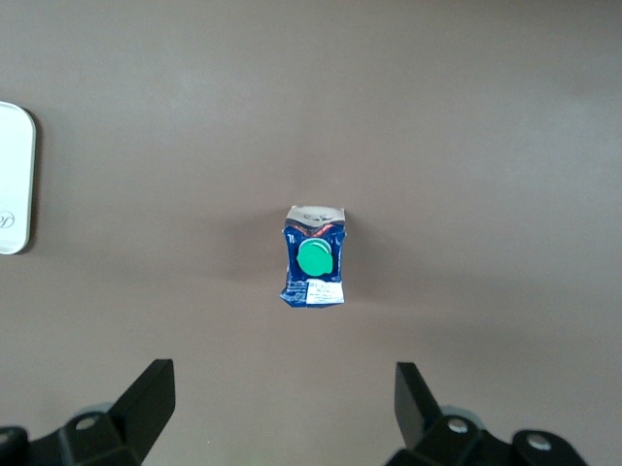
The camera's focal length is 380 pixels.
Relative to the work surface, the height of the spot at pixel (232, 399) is 0.0 inches.
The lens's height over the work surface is 21.0 inches.
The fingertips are 15.1 inches off the work surface.
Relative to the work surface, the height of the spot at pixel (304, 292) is 7.6 inches.
